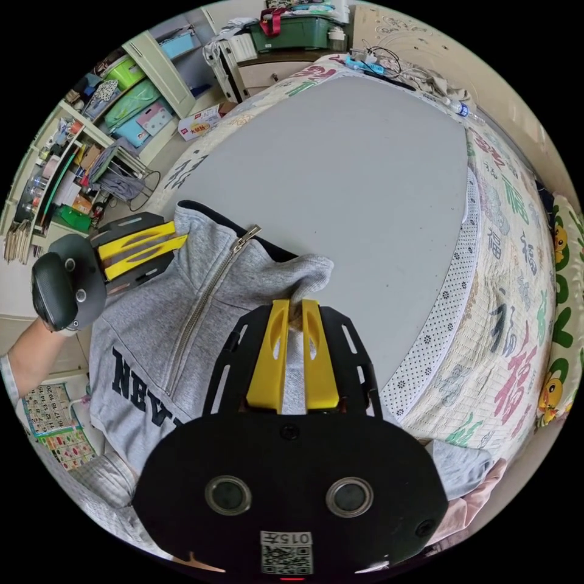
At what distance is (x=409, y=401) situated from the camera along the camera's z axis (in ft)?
0.672

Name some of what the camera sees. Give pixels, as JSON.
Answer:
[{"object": "bed", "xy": [517, 292]}, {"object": "flat gray mat", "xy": [340, 170]}, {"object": "green box", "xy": [292, 30]}, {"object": "gray zip-neck long sleeve", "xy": [182, 304]}]

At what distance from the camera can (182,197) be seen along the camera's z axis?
26.5cm

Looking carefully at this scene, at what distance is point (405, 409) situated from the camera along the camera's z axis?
204 mm
